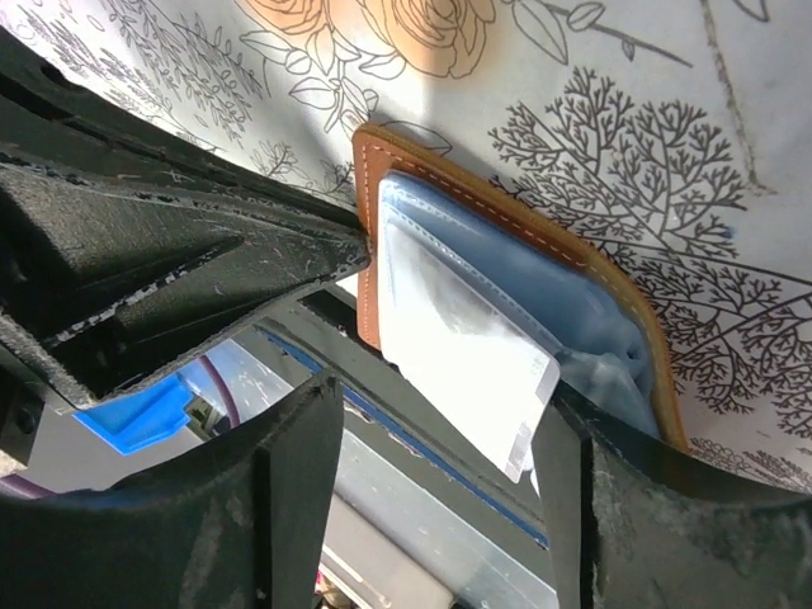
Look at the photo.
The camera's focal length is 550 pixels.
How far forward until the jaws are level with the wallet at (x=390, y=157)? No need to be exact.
About 1 in, forward only.
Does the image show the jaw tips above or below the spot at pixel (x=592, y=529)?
The jaw tips appear above the spot at pixel (x=592, y=529) in the image.
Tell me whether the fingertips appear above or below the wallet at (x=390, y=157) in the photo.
The fingertips appear below the wallet at (x=390, y=157) in the photo.
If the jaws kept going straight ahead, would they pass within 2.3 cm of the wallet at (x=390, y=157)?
no
